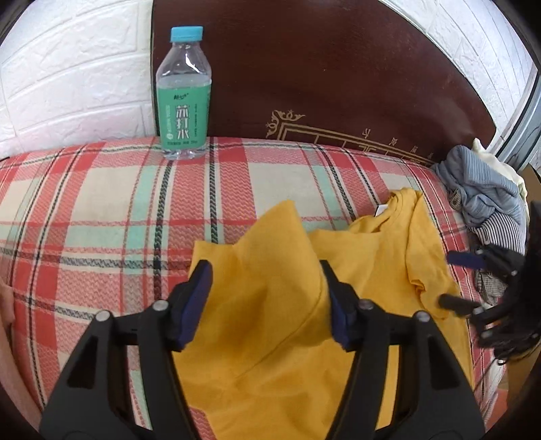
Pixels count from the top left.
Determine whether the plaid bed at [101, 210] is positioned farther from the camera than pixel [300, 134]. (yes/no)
No
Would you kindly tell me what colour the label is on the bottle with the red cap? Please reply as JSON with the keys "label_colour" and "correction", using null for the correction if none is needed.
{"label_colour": "green", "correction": "The bottle's cap is blue, not red."}
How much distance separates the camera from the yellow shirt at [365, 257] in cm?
16
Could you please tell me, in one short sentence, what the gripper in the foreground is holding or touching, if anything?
The gripper's fingers are at a bunched-up piece of yellow fabric.
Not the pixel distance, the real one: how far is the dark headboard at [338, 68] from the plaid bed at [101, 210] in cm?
32
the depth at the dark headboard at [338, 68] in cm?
21
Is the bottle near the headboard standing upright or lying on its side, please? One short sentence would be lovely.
The bottle is standing upright.
